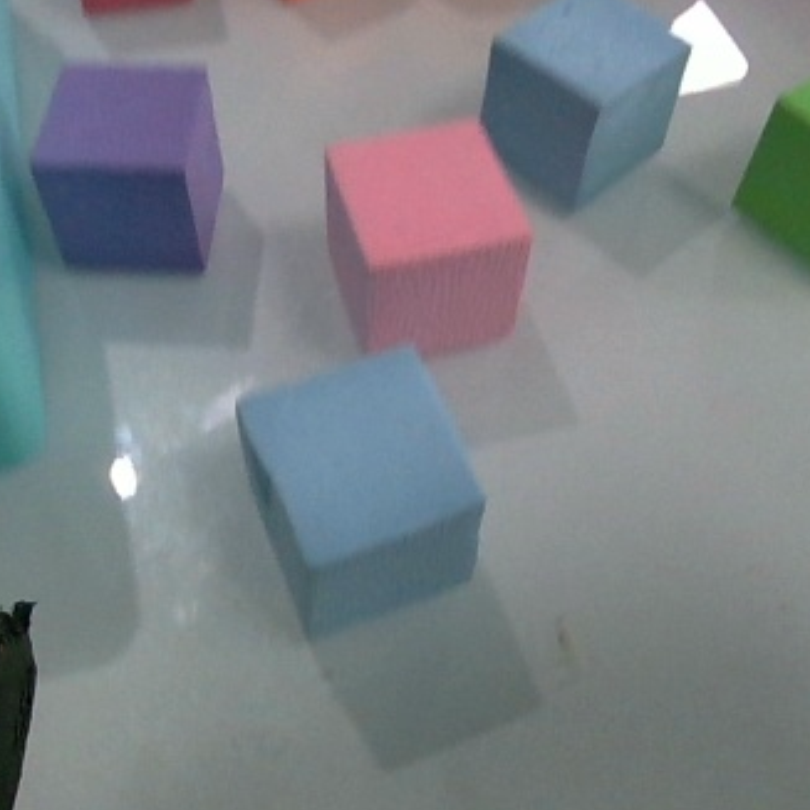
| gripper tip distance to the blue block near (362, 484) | 18.0 cm |
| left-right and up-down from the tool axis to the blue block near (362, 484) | 0.5 cm right, 9.5 cm down |
